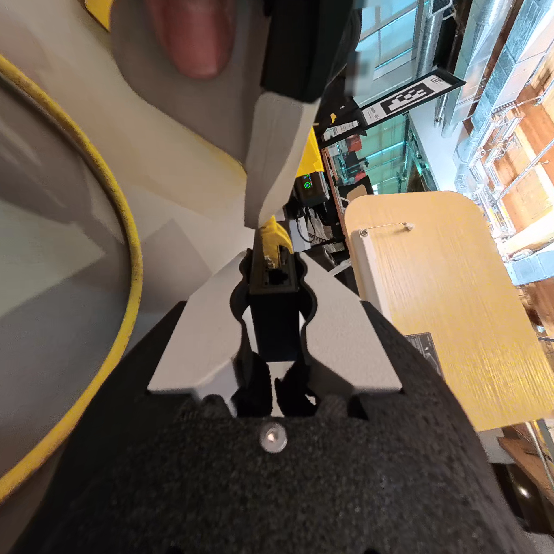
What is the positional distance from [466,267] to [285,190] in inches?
15.18

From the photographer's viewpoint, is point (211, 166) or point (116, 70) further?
point (211, 166)

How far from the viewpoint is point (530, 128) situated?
10.655 feet

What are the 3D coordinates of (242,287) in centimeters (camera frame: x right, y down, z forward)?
(-1.5, 0.5, 10.3)

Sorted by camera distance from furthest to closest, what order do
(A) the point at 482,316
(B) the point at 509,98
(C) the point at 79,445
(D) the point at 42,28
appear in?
1. (B) the point at 509,98
2. (A) the point at 482,316
3. (D) the point at 42,28
4. (C) the point at 79,445

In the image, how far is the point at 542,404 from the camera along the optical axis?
29.9 centimetres

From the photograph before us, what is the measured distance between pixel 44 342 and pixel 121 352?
0.098 ft

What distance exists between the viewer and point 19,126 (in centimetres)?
10.8

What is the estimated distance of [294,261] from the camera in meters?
0.125

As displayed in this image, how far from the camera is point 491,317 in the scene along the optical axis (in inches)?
12.98

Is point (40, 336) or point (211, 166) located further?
point (211, 166)

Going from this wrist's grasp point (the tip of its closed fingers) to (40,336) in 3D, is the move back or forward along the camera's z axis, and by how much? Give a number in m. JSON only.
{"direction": "back", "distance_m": 0.055}

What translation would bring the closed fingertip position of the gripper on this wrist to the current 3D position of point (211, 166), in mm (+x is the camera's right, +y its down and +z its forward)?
(-73, -107, 106)

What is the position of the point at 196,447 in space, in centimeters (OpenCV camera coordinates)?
(-1.7, 3.5, 4.8)

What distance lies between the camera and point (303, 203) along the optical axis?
1.651 ft

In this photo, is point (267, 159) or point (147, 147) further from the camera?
point (147, 147)

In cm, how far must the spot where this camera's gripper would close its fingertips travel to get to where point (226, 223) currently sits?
12.8

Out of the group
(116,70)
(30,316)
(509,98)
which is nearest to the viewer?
(30,316)

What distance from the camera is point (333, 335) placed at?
7.8cm

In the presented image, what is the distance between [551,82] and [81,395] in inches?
201.63

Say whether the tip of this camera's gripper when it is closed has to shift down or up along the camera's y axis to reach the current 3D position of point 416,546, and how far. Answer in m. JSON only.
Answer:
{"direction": "down", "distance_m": 0.058}

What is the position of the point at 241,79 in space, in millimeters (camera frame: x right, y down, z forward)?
(-10, -54, 64)

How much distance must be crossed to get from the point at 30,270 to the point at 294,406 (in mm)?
195

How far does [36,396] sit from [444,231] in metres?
0.467

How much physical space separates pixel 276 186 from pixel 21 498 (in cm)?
14.1

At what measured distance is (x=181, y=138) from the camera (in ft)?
0.726

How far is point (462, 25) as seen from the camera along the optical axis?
3833mm
